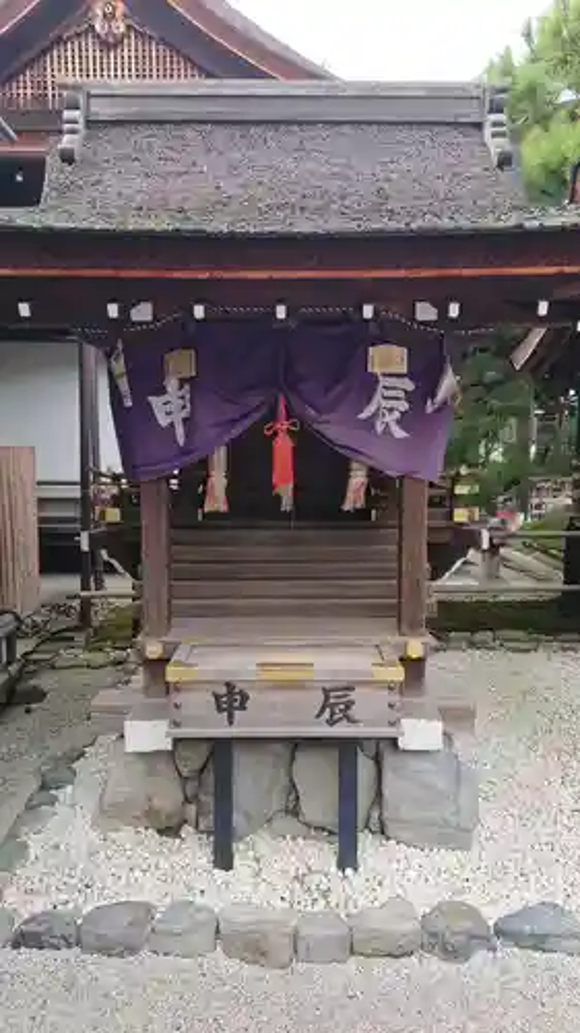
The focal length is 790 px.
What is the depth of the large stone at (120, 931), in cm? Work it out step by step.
Edges: (79, 928), (150, 928)
Physical size ≈ 36.5 cm
Size in pixels = 150 - 79 = 71 px
Depth = focal length × physical size / size in pixels = 790 × 36.5 / 71 = 406.1 cm
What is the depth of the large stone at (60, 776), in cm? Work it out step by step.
Edges: (41, 784), (76, 771)
Physical size ≈ 26.8 cm
Size in pixels = √((76 - 41)² + (784 - 771)²) = 37 px
Depth = focal length × physical size / size in pixels = 790 × 26.8 / 37 = 572.2 cm
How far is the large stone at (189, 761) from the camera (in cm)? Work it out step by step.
Edges: (188, 739), (188, 778)
Physical size ≈ 24.0 cm
Size in pixels = 778 - 739 = 39 px
Depth = focal length × physical size / size in pixels = 790 × 24.0 / 39 = 486.2 cm
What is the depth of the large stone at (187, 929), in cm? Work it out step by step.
Edges: (150, 931), (217, 930)
Physical size ≈ 34.2 cm
Size in pixels = √((217 - 150)² + (931 - 930)²) = 67 px
Depth = focal length × physical size / size in pixels = 790 × 34.2 / 67 = 403.3 cm
